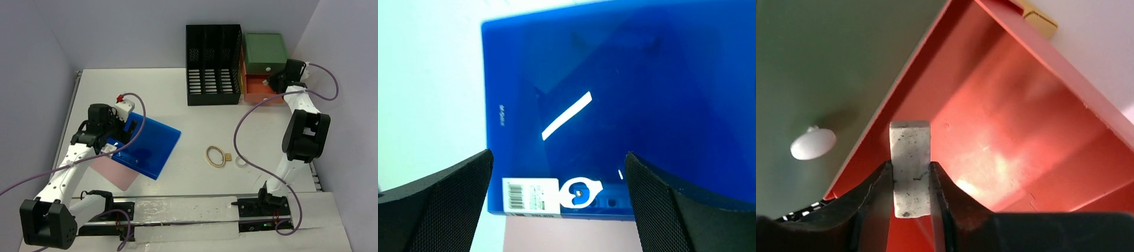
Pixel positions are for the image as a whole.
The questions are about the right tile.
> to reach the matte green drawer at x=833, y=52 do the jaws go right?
No.
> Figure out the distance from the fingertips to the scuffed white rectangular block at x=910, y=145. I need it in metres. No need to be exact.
Around 0.02 metres.
